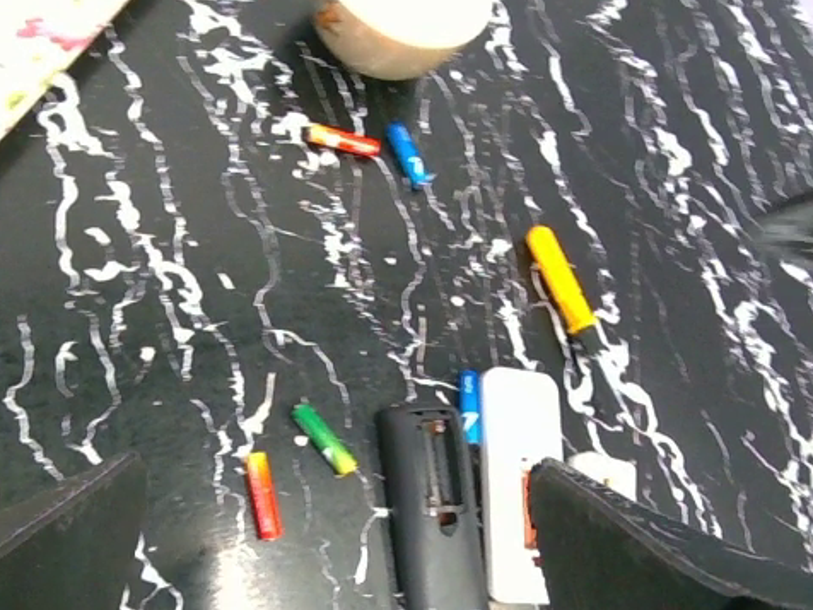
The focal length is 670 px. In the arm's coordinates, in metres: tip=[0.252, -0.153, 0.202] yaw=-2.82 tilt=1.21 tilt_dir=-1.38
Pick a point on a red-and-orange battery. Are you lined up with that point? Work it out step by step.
Red-and-orange battery: pixel (262, 494)
Going straight down, the gripper lands at: (200, 540)
Offset right in the picture: about 0.028 m
Offset up in the picture: about 0.022 m
Picture right, in the arm's axes = (cos(yaw), sin(yaw)) = (cos(-2.82), sin(-2.82)) = (-0.949, -0.316)
Picture up, in the arm's axes = (-sin(yaw), cos(yaw)) = (0.316, -0.949)
Move = offset right * picture right + offset up * picture up = 0.028 * (-0.949, -0.316) + 0.022 * (0.316, -0.949) = (-0.020, -0.030) m
New position = tip + move = (0.252, -0.153) + (-0.020, -0.030) = (0.232, -0.183) m
Length of the move = sqrt((-0.020)^2 + (-0.030)^2) = 0.036 m
Lined up (within 0.02 m)? 0.036 >= 0.02, so no
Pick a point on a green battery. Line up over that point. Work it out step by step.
Green battery: pixel (325, 439)
Going straight down, the gripper lands at: (200, 540)
Offset right in the picture: about 0.059 m
Offset up in the picture: about 0.053 m
Picture right, in the arm's axes = (cos(yaw), sin(yaw)) = (cos(-2.82), sin(-2.82)) = (-0.949, -0.316)
Picture up, in the arm's axes = (-sin(yaw), cos(yaw)) = (0.316, -0.949)
Move = offset right * picture right + offset up * picture up = 0.059 * (-0.949, -0.316) + 0.053 * (0.316, -0.949) = (-0.039, -0.069) m
New position = tip + move = (0.252, -0.153) + (-0.039, -0.069) = (0.213, -0.222) m
Length of the move = sqrt((-0.039)^2 + (-0.069)^2) = 0.079 m
Lined up before the move (within 0.02 m)? 0.079 >= 0.02, so no
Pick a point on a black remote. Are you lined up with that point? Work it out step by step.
Black remote: pixel (446, 600)
Going straight down, the gripper lands at: (200, 540)
Offset right in the picture: about 0.124 m
Offset up in the picture: about -0.026 m
Picture right, in the arm's axes = (cos(yaw), sin(yaw)) = (cos(-2.82), sin(-2.82)) = (-0.949, -0.316)
Picture up, in the arm's axes = (-sin(yaw), cos(yaw)) = (0.316, -0.949)
Move = offset right * picture right + offset up * picture up = 0.124 * (-0.949, -0.316) + (-0.026) * (0.316, -0.949) = (-0.126, -0.015) m
New position = tip + move = (0.252, -0.153) + (-0.126, -0.015) = (0.126, -0.168) m
Length of the move = sqrt((-0.126)^2 + (-0.015)^2) = 0.127 m
Lined up (within 0.02 m)? 0.127 >= 0.02, so no
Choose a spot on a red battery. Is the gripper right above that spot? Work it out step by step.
Red battery: pixel (344, 139)
Going straight down, the gripper lands at: (200, 540)
Offset right in the picture: about 0.065 m
Offset up in the picture: about 0.240 m
Picture right, in the arm's axes = (cos(yaw), sin(yaw)) = (cos(-2.82), sin(-2.82)) = (-0.949, -0.316)
Picture up, in the arm's axes = (-sin(yaw), cos(yaw)) = (0.316, -0.949)
Move = offset right * picture right + offset up * picture up = 0.065 * (-0.949, -0.316) + 0.240 * (0.316, -0.949) = (0.014, -0.248) m
New position = tip + move = (0.252, -0.153) + (0.014, -0.248) = (0.266, -0.401) m
Length of the move = sqrt(0.014^2 + (-0.248)^2) = 0.248 m
Lined up (within 0.02 m)? 0.248 >= 0.02, so no
